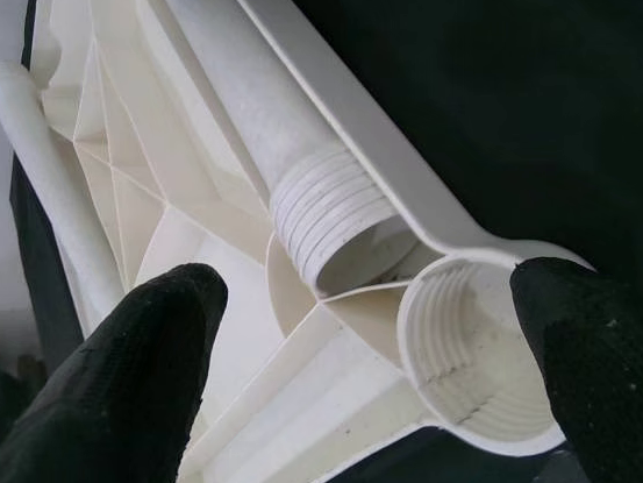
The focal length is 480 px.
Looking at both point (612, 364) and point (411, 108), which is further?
point (411, 108)

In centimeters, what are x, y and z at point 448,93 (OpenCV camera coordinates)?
(4.3, -5.0, 15.9)

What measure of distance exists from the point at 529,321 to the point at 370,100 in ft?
0.35

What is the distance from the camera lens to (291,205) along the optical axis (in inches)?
6.34

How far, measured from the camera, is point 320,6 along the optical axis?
0.20 metres

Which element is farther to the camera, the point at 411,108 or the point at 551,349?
the point at 411,108

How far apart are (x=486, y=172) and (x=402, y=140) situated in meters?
0.03

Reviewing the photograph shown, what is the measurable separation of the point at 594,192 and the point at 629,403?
0.08m

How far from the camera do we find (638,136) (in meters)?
0.12

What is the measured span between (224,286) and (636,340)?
0.08 meters

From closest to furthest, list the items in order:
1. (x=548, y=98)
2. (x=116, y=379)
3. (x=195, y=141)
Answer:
(x=116, y=379)
(x=548, y=98)
(x=195, y=141)

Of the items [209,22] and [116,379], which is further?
[209,22]

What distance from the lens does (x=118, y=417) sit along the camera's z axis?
0.06 m

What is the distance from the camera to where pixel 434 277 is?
5.09 inches

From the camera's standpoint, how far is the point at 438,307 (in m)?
0.14

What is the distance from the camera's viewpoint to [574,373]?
0.07 meters

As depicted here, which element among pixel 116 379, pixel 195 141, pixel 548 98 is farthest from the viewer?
pixel 195 141

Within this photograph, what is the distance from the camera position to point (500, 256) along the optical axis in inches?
4.64

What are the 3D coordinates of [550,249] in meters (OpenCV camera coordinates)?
(0.062, 0.002, 0.127)

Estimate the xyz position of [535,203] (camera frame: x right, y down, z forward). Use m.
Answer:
(0.063, -0.011, 0.140)

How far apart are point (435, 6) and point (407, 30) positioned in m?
0.01

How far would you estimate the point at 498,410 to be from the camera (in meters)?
0.13

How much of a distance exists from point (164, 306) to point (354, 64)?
14.6 centimetres
